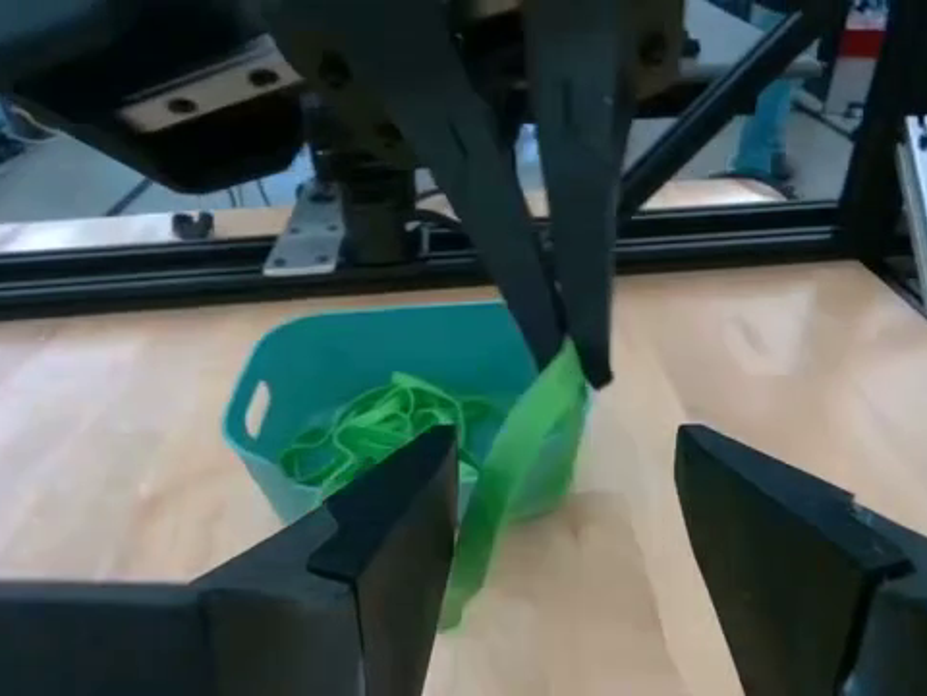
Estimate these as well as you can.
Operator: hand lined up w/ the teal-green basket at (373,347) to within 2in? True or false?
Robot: False.
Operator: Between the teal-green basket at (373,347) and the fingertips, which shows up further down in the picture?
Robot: The fingertips.
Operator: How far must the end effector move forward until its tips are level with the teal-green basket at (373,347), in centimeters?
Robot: 21.5cm.
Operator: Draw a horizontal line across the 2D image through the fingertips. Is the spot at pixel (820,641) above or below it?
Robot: Below.
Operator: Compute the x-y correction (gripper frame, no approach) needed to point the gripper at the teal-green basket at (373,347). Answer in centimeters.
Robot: 8.5cm to the left / 5.4cm down.
